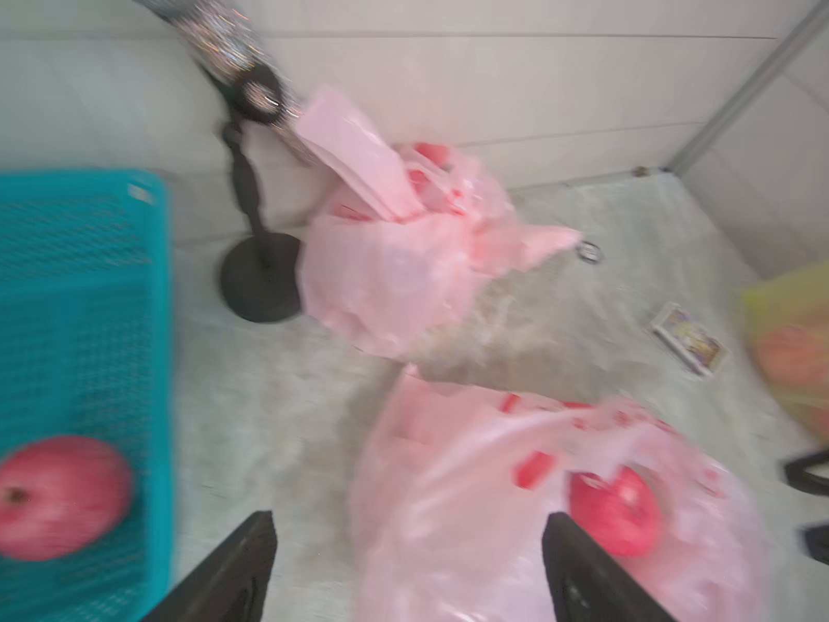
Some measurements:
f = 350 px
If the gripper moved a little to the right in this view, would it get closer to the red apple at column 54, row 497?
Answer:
no
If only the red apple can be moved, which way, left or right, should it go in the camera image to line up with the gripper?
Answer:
right
